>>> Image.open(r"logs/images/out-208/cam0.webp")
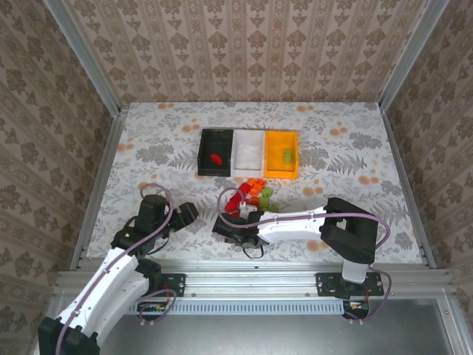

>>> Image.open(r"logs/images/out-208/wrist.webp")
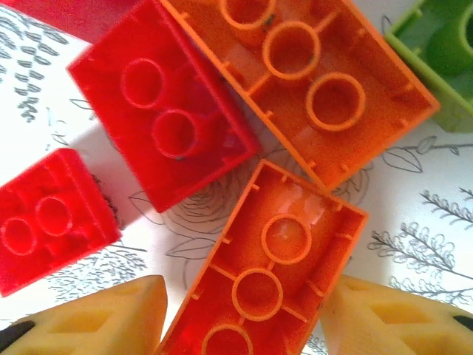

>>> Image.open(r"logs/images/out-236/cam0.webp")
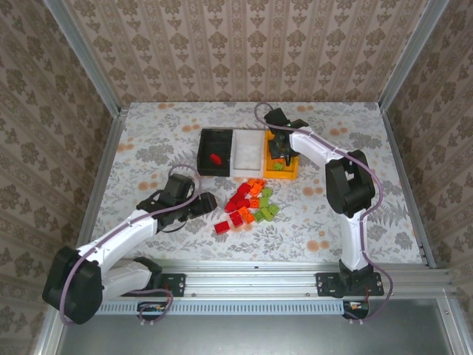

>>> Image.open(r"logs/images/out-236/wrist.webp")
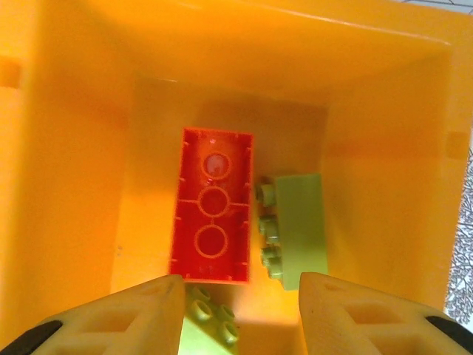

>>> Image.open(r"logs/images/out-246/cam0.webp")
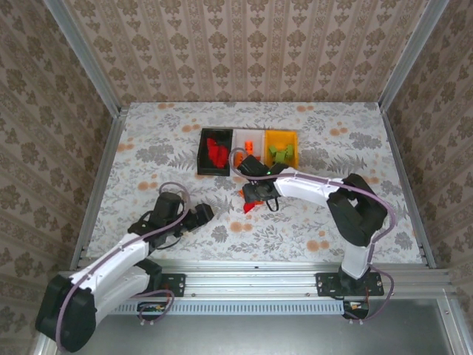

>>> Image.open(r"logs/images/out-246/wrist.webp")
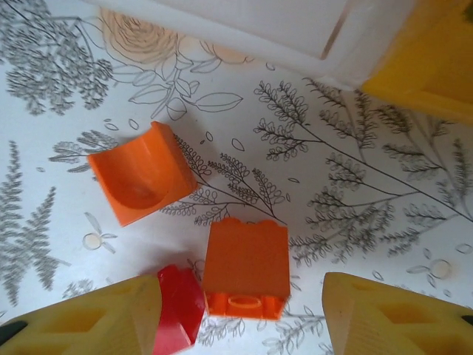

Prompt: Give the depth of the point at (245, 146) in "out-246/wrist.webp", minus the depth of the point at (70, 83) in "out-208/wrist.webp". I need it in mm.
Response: 24

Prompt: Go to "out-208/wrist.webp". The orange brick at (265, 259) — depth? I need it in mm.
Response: 80

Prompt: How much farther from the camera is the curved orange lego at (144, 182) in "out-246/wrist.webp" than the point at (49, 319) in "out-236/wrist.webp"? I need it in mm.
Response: 57

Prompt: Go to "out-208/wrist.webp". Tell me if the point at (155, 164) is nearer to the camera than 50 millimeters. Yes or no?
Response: no

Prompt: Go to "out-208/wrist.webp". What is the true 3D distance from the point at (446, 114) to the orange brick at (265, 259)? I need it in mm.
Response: 60

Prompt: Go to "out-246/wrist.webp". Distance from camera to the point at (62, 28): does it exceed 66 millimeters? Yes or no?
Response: yes

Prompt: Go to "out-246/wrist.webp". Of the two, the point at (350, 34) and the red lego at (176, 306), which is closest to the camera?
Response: point at (350, 34)

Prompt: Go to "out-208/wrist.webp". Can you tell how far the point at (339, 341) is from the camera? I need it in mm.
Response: 74

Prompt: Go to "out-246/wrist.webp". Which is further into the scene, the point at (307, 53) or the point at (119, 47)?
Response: point at (119, 47)

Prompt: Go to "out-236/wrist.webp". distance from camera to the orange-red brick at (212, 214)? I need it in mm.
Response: 112

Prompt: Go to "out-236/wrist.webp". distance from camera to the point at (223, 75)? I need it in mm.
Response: 122

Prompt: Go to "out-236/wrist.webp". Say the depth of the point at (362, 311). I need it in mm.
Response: 72

